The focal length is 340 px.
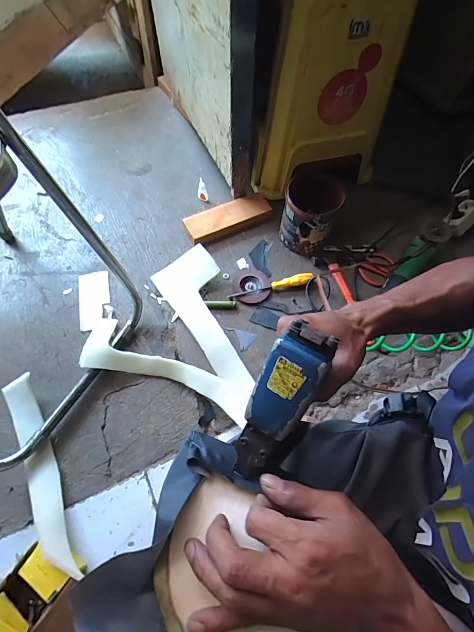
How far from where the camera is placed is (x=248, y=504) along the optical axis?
29.3 cm

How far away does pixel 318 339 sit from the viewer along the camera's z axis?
10.06 inches

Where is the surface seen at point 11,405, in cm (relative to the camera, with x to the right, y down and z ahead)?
(-45.1, 18.0, 67.3)

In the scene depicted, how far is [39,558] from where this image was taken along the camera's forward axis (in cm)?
52.9

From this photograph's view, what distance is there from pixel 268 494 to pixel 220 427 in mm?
430

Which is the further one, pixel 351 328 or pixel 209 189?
pixel 209 189

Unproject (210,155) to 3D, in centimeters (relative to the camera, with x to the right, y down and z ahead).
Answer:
(-7.7, -46.5, 97.4)

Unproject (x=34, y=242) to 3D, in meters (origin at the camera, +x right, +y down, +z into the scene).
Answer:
(-0.522, -0.191, 0.869)

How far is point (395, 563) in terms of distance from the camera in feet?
0.80

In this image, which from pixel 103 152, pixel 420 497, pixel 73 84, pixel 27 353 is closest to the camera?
pixel 420 497

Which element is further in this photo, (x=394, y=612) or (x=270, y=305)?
(x=270, y=305)

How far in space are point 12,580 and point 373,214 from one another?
3.599ft

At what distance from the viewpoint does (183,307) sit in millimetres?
779

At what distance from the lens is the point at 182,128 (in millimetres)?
1042

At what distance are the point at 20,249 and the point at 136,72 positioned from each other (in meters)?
0.89

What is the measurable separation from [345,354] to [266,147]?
71.0 cm

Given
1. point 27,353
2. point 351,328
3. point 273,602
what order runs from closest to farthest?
point 273,602 → point 351,328 → point 27,353

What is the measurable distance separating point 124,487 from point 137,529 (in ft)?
0.24

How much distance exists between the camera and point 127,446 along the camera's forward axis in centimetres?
66.9

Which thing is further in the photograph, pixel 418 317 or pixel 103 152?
pixel 103 152

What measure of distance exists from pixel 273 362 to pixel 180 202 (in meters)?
0.79

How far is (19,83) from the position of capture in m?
1.18

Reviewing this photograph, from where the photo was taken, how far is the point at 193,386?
0.69 metres
